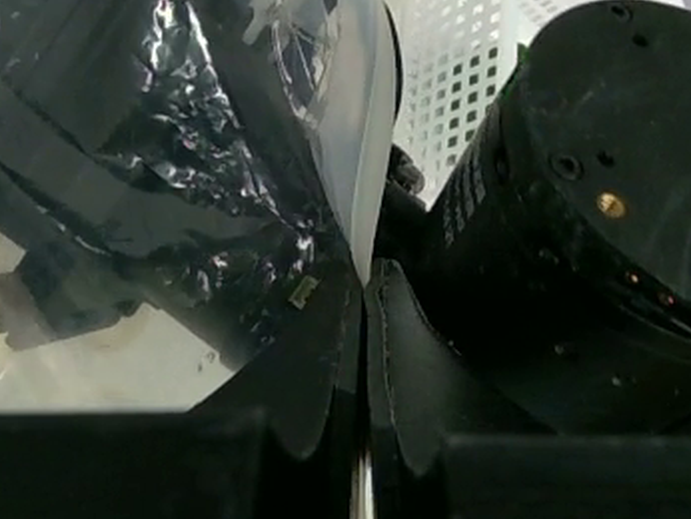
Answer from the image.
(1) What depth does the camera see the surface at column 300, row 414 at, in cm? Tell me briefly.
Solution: Depth: 7.9 cm.
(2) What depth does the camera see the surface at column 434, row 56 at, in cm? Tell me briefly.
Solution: Depth: 43.9 cm.
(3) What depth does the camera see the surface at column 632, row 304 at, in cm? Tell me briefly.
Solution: Depth: 10.6 cm.
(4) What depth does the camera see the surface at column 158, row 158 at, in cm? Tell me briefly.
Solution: Depth: 15.3 cm.
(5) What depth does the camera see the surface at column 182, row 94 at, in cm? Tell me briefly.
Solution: Depth: 15.3 cm.
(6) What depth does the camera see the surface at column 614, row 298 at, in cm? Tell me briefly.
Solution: Depth: 10.7 cm.
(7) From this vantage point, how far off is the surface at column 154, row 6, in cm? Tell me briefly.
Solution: Looks like 14.8 cm.
